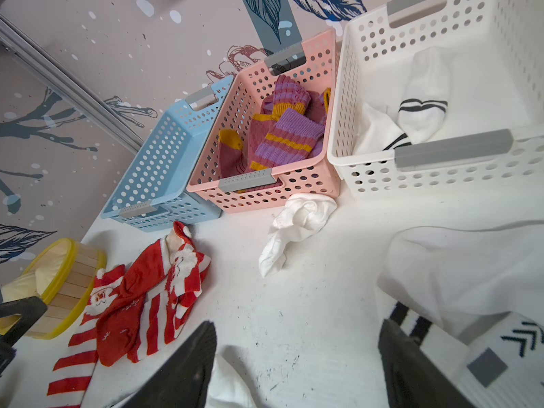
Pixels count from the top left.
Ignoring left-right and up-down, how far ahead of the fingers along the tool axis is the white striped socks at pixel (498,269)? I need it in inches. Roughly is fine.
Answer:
Estimated 3 in.
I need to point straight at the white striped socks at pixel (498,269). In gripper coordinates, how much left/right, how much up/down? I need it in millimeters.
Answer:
Go 165 mm to the right and 42 mm down.
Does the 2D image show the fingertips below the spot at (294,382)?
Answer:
No.
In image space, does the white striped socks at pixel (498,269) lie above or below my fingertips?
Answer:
In the picture, the white striped socks at pixel (498,269) is above the fingertips.
